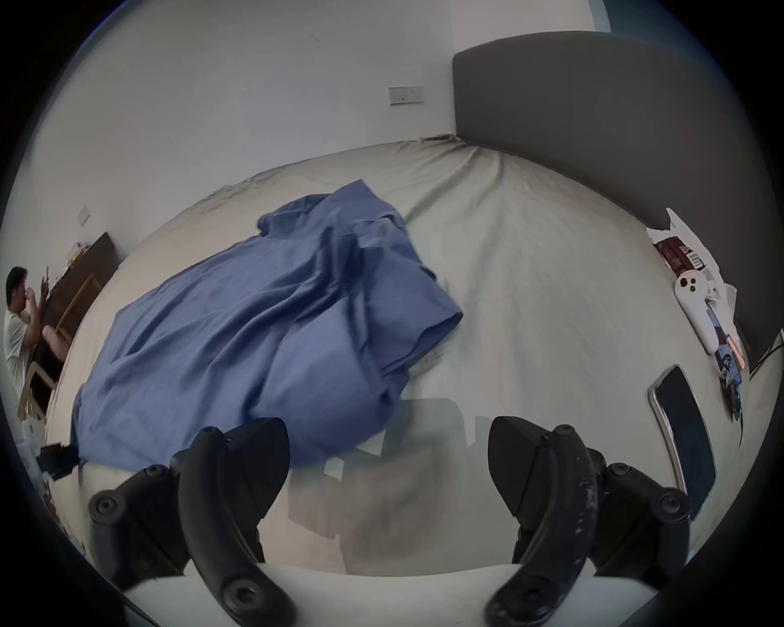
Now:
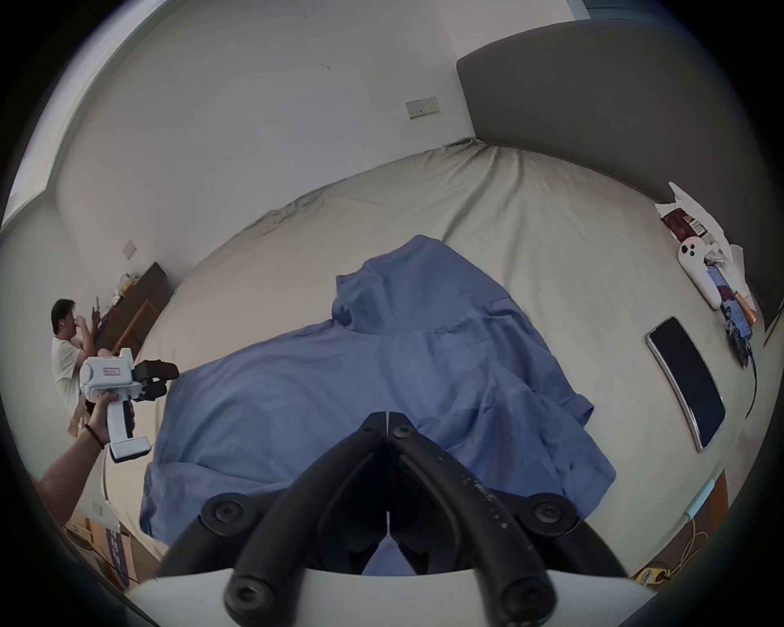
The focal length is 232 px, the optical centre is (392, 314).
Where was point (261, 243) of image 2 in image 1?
[203, 219]
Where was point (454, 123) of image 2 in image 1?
[436, 116]
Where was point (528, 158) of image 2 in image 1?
[510, 161]
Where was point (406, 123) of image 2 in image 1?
[385, 109]
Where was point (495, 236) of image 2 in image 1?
[464, 235]
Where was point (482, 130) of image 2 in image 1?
[465, 128]
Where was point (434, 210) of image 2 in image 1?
[392, 197]
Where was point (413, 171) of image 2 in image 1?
[381, 157]
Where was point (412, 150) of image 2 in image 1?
[386, 138]
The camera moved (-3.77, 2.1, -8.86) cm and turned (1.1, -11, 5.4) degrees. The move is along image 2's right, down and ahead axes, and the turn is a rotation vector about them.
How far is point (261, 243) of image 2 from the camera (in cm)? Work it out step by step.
In image 1: (203, 219)
Lens distortion: too large to triangulate
Depth ≈ 77.8 cm
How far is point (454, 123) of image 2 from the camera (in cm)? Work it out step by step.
In image 1: (436, 116)
Lens distortion: too large to triangulate
Depth ≈ 96.6 cm
